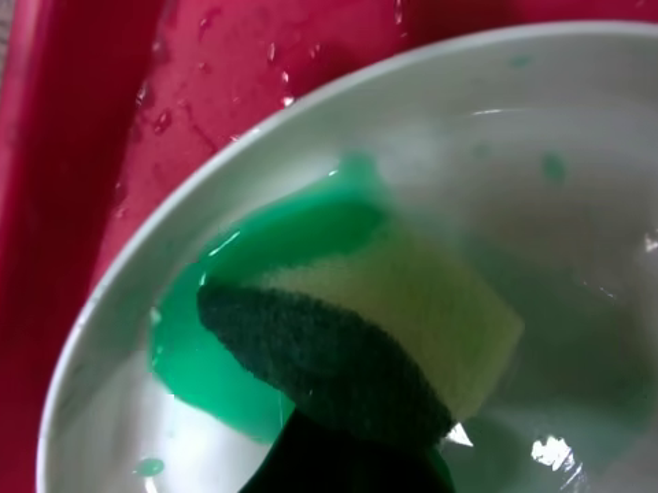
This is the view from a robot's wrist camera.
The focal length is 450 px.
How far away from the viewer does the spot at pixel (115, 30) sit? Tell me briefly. The distance between the lens and the spot at pixel (115, 30) is 7.2 centimetres.
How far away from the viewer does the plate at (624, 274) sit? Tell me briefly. The distance between the lens and the plate at (624, 274) is 9.4 centimetres.
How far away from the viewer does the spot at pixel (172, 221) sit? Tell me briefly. The distance between the lens and the spot at pixel (172, 221) is 8.1 centimetres.
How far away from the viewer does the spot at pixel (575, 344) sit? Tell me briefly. The distance between the lens and the spot at pixel (575, 344) is 10.0 centimetres.
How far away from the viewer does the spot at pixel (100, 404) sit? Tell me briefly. The distance between the lens and the spot at pixel (100, 404) is 9.3 centimetres.
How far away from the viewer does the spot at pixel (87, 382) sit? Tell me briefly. The distance between the lens and the spot at pixel (87, 382) is 9.0 centimetres.
